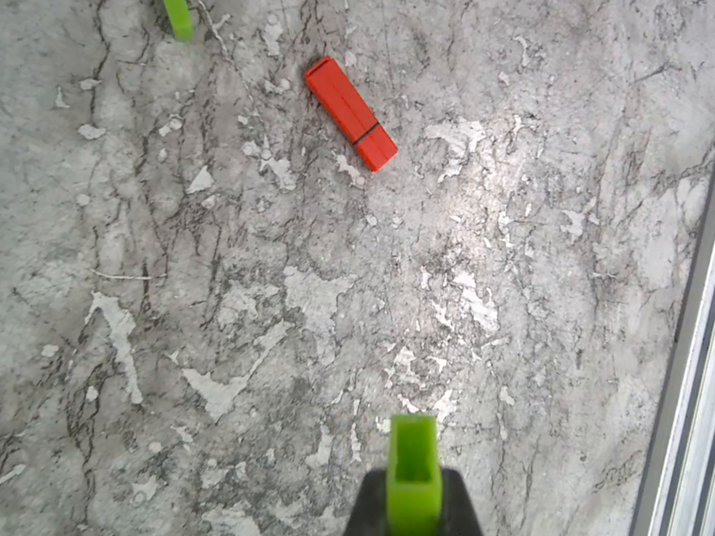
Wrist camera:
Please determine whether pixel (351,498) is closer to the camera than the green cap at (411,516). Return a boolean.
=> false
